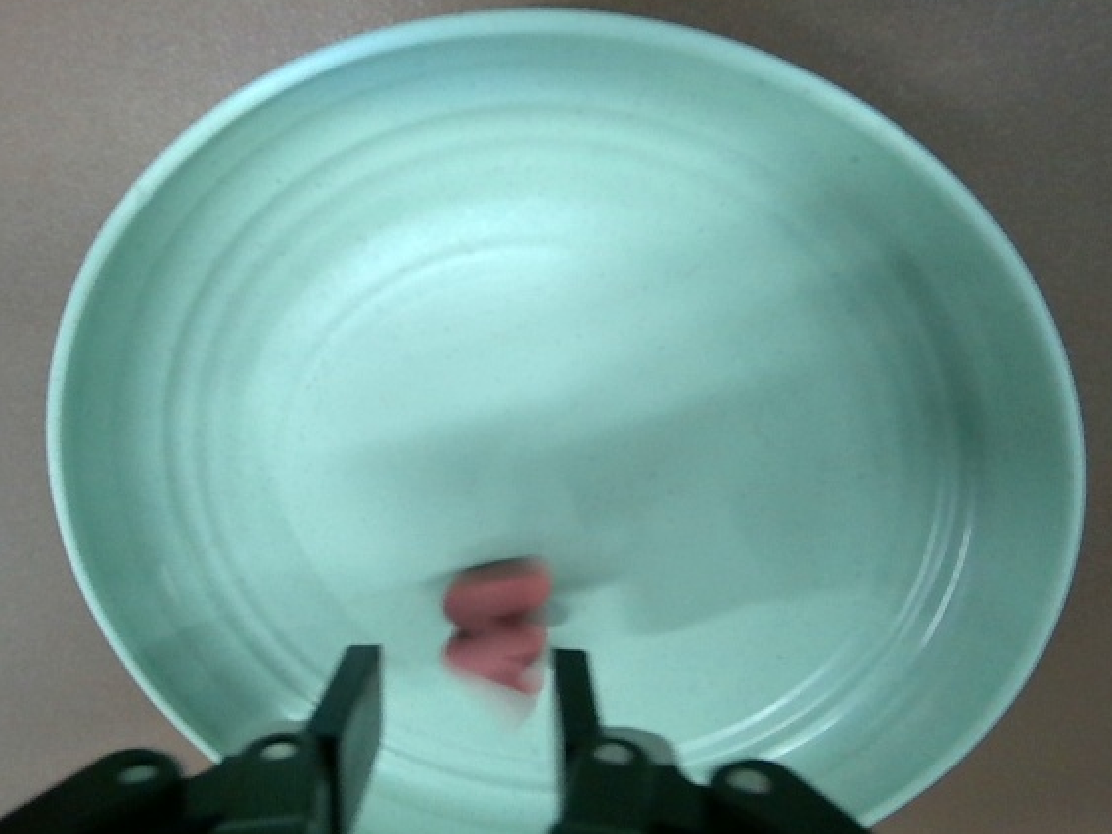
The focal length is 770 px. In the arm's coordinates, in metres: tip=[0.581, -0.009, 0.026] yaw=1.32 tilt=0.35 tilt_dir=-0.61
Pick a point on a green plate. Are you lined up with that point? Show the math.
Green plate: pixel (588, 290)
Going straight down, the gripper lands at: (479, 652)
Gap right in the image ~ 0.023 m
Gap up in the image ~ 0.086 m
Image right, in the arm's axes = (cos(yaw), sin(yaw)) = (cos(1.32), sin(1.32)) = (0.248, 0.969)
Image up, in the arm's axes = (-sin(yaw), cos(yaw)) = (-0.969, 0.248)
Move = gap right * image right + gap up * image up = 0.023 * (0.248, 0.969) + 0.086 * (-0.969, 0.248) = (-0.078, 0.044) m
Target = tip + move = (0.581, -0.009) + (-0.078, 0.044) = (0.503, 0.035) m
Distance to move = sqrt((-0.078)**2 + 0.044**2) = 0.090 m
Lined up (within 0.02 m)? 0.090 >= 0.02, so no
